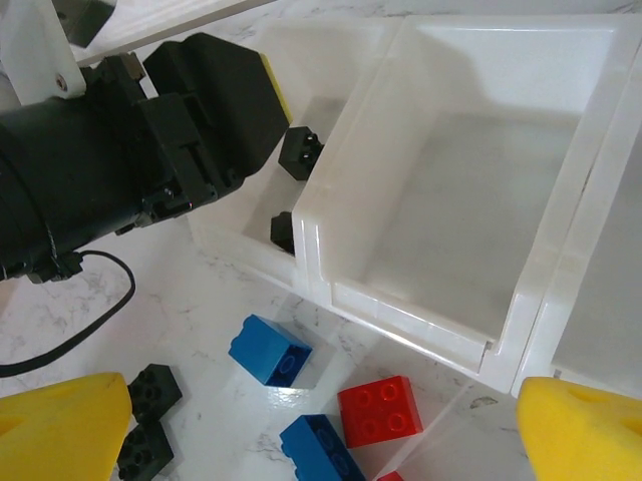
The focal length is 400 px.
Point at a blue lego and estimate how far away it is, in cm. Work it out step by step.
Location: (271, 351)
Edge pixels: (239, 335), (298, 372)
Size in pixels = sqrt((298 - 239)^2 + (372 - 335)^2) = 70 px
Actual size: about 4.8 cm
Depth = focal length * actual size / size in pixels = 400 * 4.8 / 70 = 27.4 cm
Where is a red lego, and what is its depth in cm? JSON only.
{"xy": [379, 411], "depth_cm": 22.0}
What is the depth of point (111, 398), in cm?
8.7
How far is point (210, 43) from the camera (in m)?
0.159
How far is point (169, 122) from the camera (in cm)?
14.5
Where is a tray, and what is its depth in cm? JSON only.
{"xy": [401, 301], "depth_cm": 21.6}
